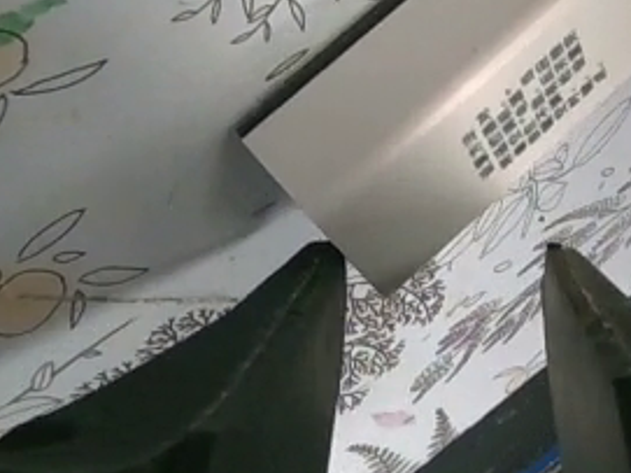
Distance between the spot at (159, 318) and the spot at (371, 269) please
Measure in millimetres. Leave out the unit.
=> 40
Which is nearer to the camera, would you say: the spot at (303, 294) or the spot at (159, 318)?
=> spot at (303, 294)
For this image, determine the depth of the spot at (264, 136). Measure in millimetres. Leave out the unit.
=> 137
what's the real distance the spot at (185, 131) to the spot at (487, 168)
Measure in millimetres. Leave out the unit.
=> 47
Along the viewing direction, how far away is the spot at (371, 269) in millimetres? Leave out the unit.
=> 142
What's the depth of the spot at (185, 131) in this frame in millimetres? Leave out the unit.
=> 138
What's the distance between the spot at (264, 136) and the spot at (303, 294) in millimetres? Leave out the unit.
=> 30
